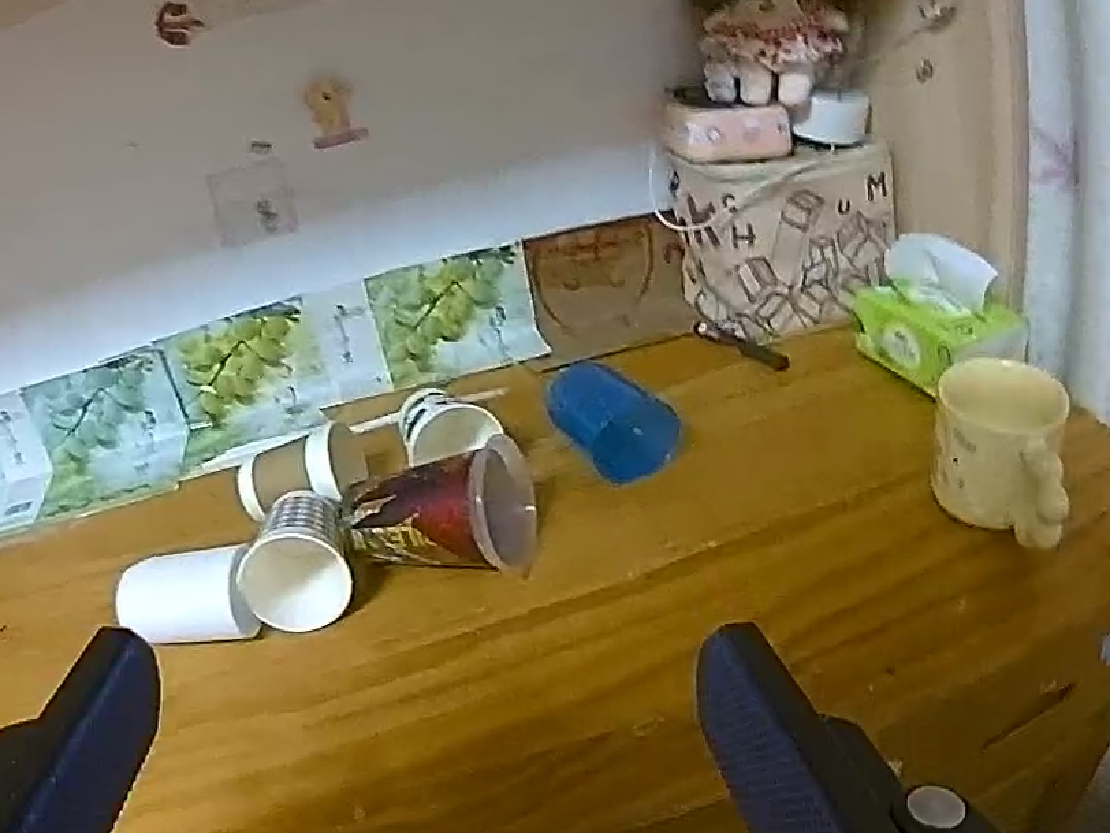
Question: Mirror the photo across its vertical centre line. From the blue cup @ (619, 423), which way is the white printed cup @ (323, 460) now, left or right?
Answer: Right

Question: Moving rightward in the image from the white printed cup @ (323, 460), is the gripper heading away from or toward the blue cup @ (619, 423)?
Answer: Toward

